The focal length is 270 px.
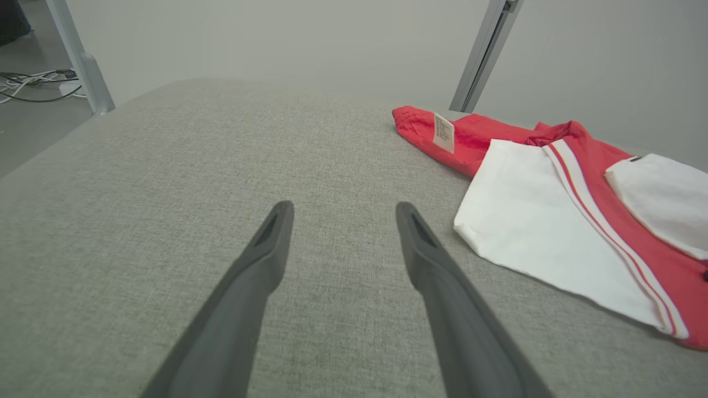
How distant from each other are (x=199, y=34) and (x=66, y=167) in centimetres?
58.3

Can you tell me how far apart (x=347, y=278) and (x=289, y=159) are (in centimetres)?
12.0

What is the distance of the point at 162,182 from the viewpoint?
0.197m

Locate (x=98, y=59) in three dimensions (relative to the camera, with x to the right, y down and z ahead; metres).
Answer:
(-0.718, -0.361, 0.730)

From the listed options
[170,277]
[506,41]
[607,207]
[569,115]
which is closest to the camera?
[170,277]

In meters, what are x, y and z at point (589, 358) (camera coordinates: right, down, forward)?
(0.123, 0.089, 0.134)

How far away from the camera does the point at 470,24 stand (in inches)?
21.94

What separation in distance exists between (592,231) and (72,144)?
43.8 cm

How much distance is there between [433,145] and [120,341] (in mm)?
252

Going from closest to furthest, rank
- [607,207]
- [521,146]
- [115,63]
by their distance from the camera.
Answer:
[607,207] → [521,146] → [115,63]

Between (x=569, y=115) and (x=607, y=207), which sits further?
(x=569, y=115)

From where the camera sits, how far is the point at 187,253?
0.155 m

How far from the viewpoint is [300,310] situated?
0.137 meters

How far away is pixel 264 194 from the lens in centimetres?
19.6

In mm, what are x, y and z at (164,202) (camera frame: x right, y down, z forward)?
(-128, 10, 182)

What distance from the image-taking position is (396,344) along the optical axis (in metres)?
0.130

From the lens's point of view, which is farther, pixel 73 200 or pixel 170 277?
pixel 73 200

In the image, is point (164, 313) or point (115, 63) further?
point (115, 63)

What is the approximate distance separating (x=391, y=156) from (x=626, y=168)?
0.200 m

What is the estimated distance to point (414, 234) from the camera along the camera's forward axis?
0.280 feet

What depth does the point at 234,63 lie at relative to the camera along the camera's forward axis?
679mm

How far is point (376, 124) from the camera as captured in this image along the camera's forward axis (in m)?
0.302
